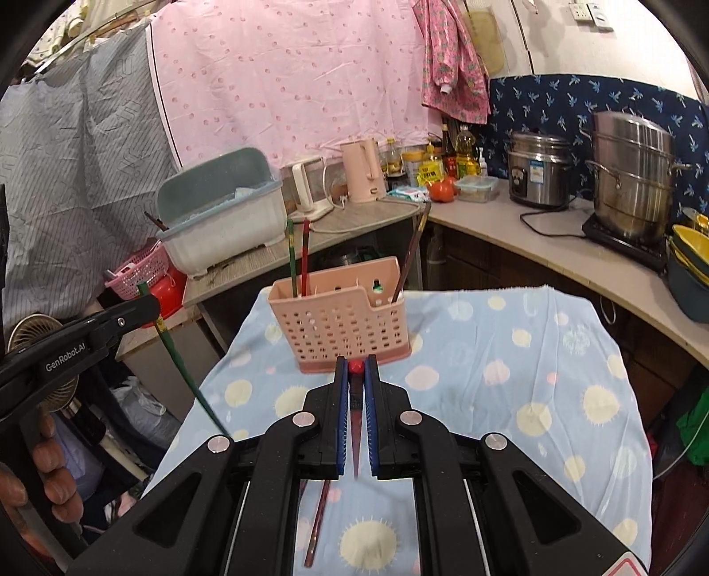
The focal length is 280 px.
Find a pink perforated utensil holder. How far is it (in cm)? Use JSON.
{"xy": [343, 318], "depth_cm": 37.2}
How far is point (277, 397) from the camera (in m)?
0.398
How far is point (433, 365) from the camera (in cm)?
39.0
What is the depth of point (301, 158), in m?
0.909
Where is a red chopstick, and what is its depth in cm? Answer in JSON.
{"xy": [304, 261], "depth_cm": 39.4}
